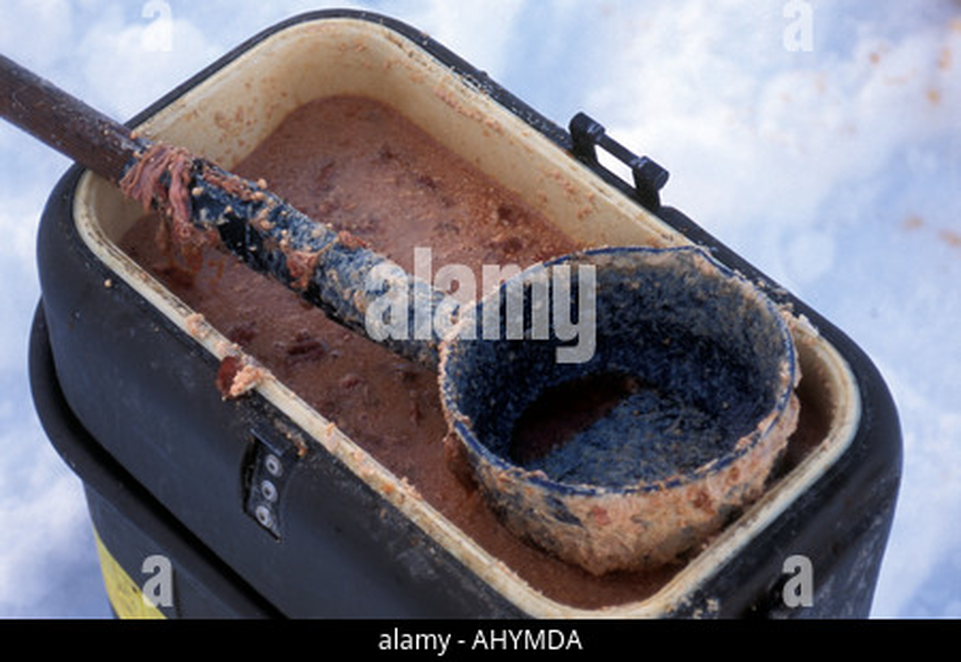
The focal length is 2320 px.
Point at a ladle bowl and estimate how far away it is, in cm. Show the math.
Pixel: (624, 402)
Edges: (466, 449), (795, 359)
Size in the image = √((795 - 466)² + (449 - 359)²) = 341 px
True size ≈ 14.2 cm
Distance from the camera = focal length × true size / size in the image = 2320 × 14.2 / 341 = 96.6 cm
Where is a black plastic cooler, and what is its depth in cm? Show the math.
Pixel: (312, 466)
Edges: (37, 319), (895, 479)
Size in the image = √((895 - 37)² + (479 - 319)²) = 873 px
True size ≈ 36.7 cm
Distance from the camera = focal length × true size / size in the image = 2320 × 36.7 / 873 = 97.5 cm
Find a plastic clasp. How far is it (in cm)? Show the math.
Pixel: (635, 163)
Edges: (571, 122), (658, 191)
Size in the image = √((658 - 571)² + (191 - 122)²) = 111 px
True size ≈ 4.9 cm
Distance from the camera = focal length × true size / size in the image = 2320 × 4.9 / 111 = 102.4 cm
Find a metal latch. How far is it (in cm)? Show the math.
Pixel: (268, 477)
Edges: (261, 526), (274, 434)
Size in the image = √((274 - 261)² + (526 - 434)²) = 93 px
True size ≈ 3.8 cm
Distance from the camera = focal length × true size / size in the image = 2320 × 3.8 / 93 = 94.8 cm
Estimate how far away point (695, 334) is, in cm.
97.5
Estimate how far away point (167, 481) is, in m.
1.000
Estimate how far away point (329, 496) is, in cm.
92.2
